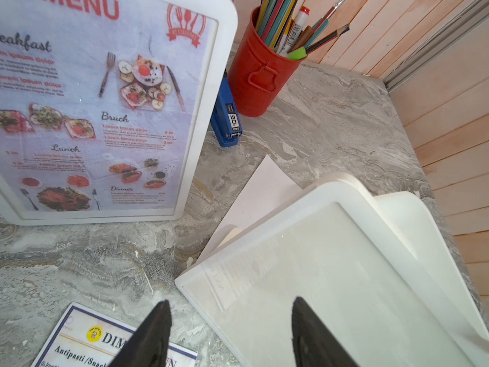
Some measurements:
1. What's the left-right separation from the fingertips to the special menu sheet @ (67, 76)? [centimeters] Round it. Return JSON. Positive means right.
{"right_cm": -9}
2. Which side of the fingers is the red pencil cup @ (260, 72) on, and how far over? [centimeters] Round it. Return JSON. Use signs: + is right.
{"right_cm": 4}
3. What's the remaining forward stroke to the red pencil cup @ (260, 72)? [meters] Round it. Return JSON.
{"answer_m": 0.27}
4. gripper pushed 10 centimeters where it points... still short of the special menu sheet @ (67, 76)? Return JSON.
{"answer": false}
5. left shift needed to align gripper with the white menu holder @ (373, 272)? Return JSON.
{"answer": false}
